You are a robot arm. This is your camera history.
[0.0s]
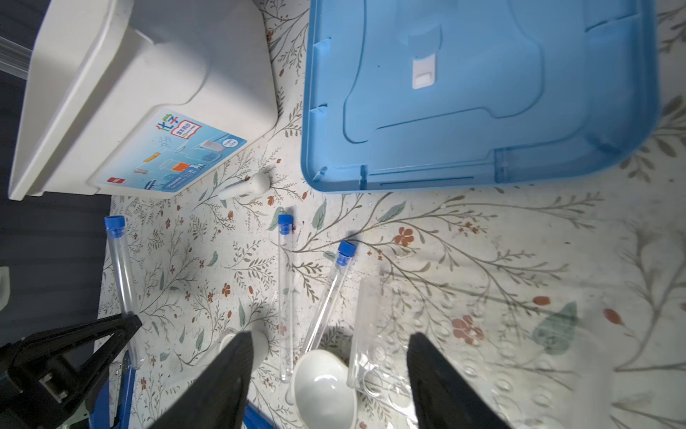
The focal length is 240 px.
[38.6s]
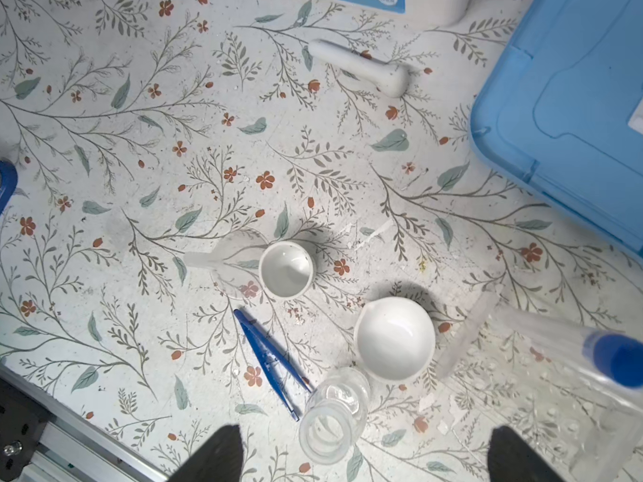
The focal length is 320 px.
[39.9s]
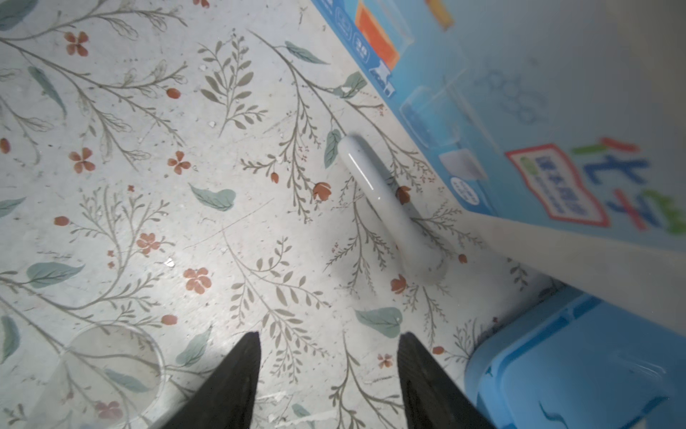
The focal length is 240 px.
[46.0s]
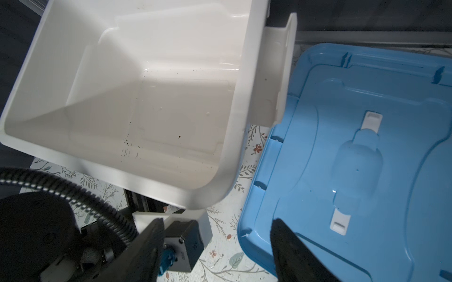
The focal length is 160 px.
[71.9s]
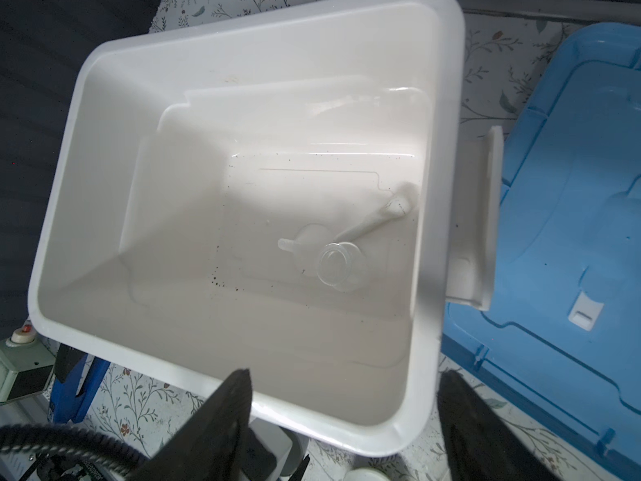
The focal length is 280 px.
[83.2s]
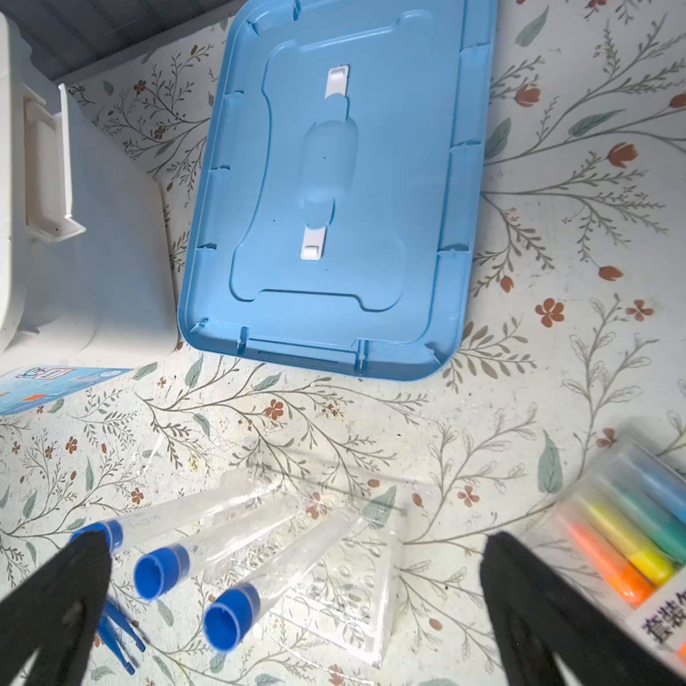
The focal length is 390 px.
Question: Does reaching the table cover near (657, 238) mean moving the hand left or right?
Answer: right

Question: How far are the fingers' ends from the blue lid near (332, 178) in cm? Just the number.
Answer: 29

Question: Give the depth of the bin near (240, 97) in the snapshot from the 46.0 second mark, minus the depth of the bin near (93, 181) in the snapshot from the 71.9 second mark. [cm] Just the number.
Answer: -14

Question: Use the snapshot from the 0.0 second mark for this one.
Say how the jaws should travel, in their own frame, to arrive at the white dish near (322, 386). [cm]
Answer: left 0 / down 14 / forward 6

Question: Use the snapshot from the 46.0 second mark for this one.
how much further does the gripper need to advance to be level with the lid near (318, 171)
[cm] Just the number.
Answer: 12

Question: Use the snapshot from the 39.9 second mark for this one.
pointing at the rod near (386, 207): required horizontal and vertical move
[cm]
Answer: right 4 / up 2

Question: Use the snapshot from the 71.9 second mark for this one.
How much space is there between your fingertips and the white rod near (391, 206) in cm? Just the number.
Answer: 22

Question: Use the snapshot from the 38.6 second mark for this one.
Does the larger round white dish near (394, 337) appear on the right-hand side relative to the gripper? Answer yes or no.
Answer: yes

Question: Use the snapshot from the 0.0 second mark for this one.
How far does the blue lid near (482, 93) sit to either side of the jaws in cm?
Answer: right 12

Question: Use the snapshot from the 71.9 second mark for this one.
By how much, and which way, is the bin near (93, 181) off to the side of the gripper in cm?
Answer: left 23

